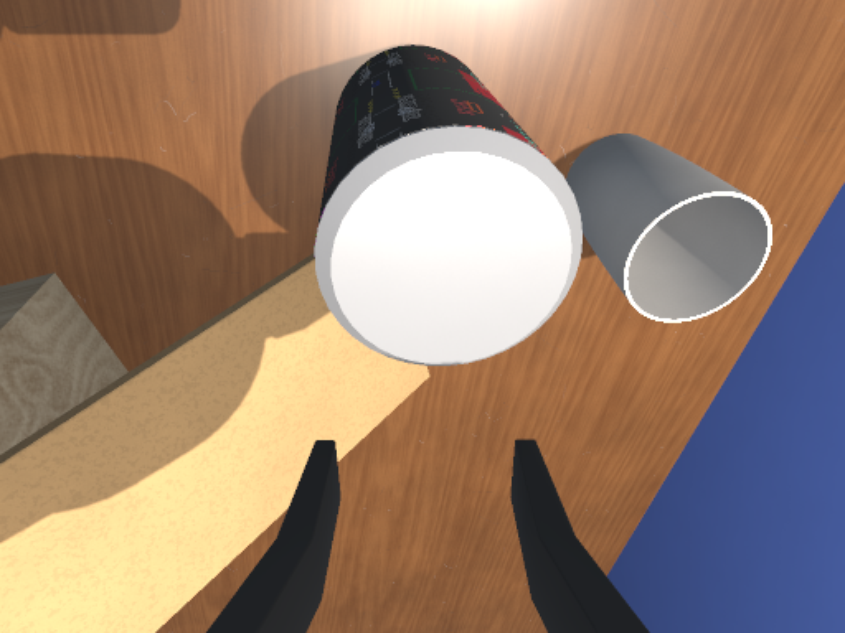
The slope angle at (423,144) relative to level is 45 degrees.
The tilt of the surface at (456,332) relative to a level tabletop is 0 degrees.
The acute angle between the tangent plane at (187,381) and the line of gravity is 48 degrees.
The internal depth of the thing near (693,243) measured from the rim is 0.075 m.
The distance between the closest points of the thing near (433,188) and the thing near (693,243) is 0.038 m.
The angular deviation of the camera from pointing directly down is 35 degrees.
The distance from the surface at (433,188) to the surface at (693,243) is 0.155 m.
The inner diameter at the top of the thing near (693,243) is 0.049 m.
